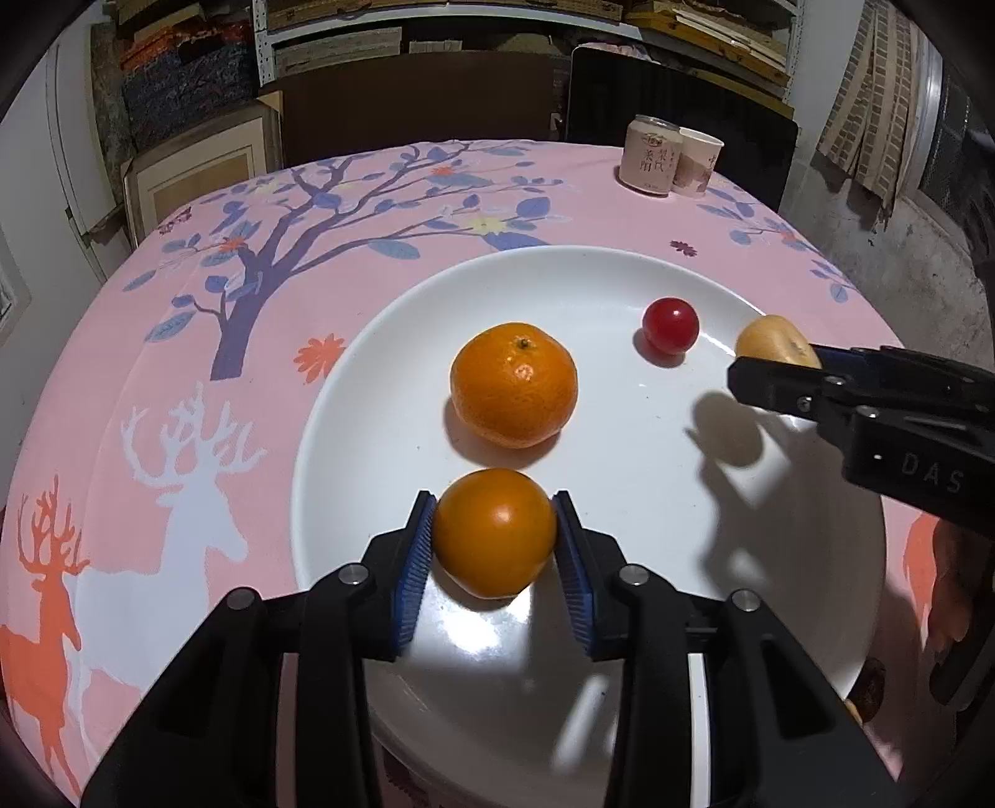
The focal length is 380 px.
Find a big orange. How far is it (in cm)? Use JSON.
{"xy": [513, 380], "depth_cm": 12.5}
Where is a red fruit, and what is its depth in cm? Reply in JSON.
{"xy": [668, 321], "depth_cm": 17.0}
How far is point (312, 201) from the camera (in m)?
0.312
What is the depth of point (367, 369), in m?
0.142
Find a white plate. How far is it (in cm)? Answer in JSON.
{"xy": [720, 495], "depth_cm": 14.3}
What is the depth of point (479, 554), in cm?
9.5
